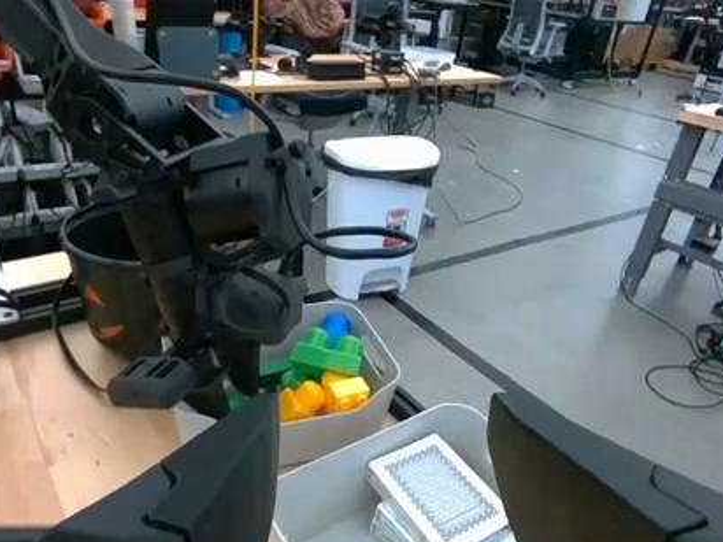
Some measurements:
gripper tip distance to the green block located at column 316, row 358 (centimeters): 41.0
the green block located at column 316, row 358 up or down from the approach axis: down
